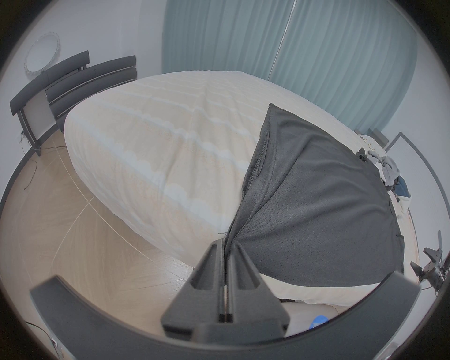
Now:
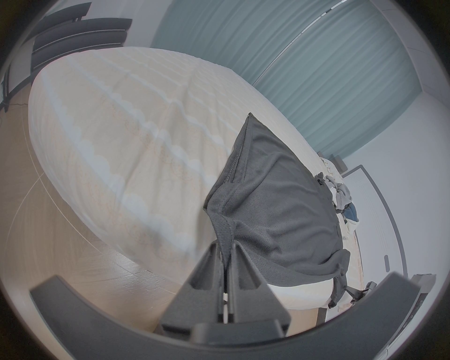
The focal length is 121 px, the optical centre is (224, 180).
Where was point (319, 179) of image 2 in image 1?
[361, 155]
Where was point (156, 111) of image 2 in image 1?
[183, 120]
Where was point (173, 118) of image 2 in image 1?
[199, 122]
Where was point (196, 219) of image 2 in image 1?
[234, 199]
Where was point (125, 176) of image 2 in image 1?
[165, 171]
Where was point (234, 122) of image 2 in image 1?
[257, 115]
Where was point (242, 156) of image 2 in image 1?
[271, 141]
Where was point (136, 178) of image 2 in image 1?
[174, 171]
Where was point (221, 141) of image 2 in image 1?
[247, 132]
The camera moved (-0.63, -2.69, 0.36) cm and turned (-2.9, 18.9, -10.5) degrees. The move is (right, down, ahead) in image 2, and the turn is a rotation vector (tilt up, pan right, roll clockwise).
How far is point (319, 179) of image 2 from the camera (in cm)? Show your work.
Match in image 1: (361, 155)
Lens distortion: too large to triangulate
Depth by eye ≈ 46.8 cm
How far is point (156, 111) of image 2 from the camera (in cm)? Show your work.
Match in image 1: (183, 120)
Lens distortion: too large to triangulate
Depth by eye ≈ 14.7 cm
